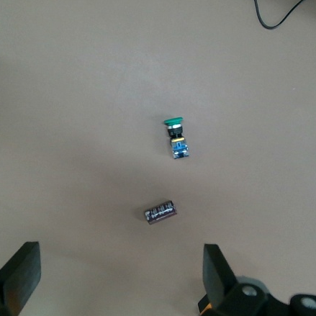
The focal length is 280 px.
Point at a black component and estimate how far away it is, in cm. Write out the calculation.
Location: (160, 212)
Opposite edges: (145, 218), (174, 206)
Size in the image = √((174 - 145)² + (218 - 206)²) = 31 px
True size ≈ 6.3 cm
Depth = focal length · true size / size in the image = 280 · 6.3 / 31 = 56.9 cm
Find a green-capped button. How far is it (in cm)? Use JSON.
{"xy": [173, 127], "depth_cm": 54.1}
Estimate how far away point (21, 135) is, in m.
0.578
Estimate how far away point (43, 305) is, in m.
0.616
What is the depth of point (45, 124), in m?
0.575
